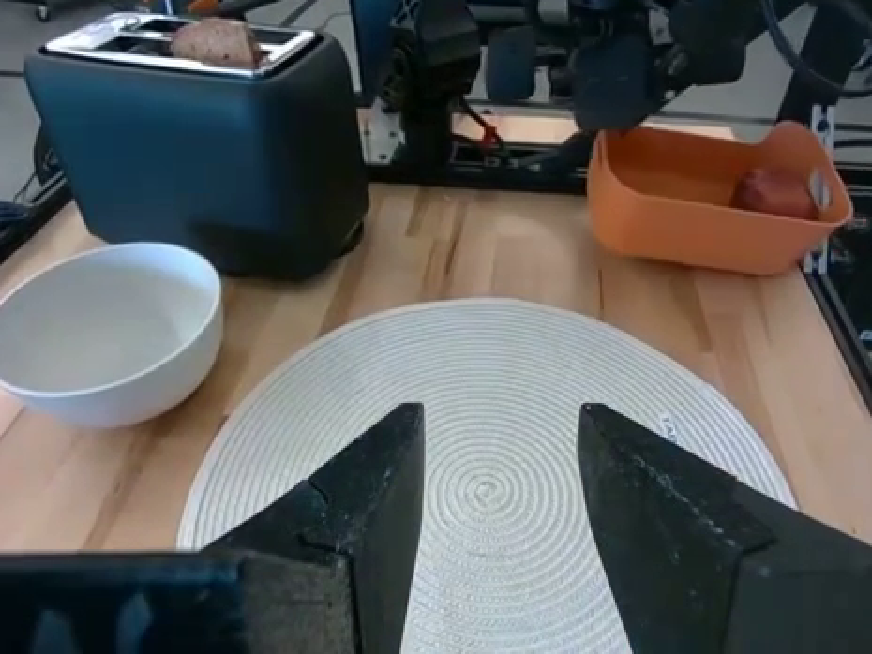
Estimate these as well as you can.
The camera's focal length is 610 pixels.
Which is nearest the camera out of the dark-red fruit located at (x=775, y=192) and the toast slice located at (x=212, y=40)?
the toast slice

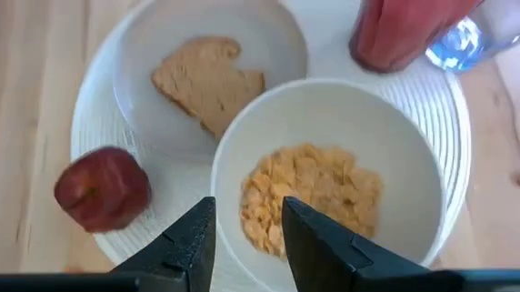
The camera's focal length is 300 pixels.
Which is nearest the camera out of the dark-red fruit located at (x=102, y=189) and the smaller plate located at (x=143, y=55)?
the dark-red fruit

